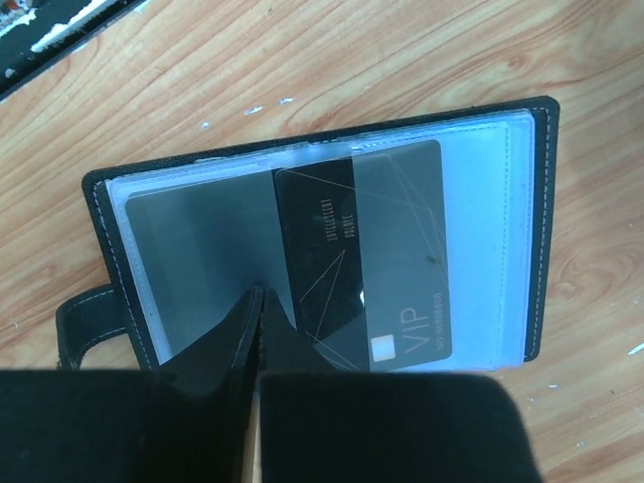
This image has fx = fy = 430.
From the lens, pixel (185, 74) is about 0.13 metres away.
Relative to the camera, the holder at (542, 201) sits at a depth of 0.16 metres.
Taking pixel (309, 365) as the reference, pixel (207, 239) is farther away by 0.06 metres.
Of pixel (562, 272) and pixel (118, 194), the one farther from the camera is pixel (562, 272).
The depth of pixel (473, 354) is 0.17 metres.
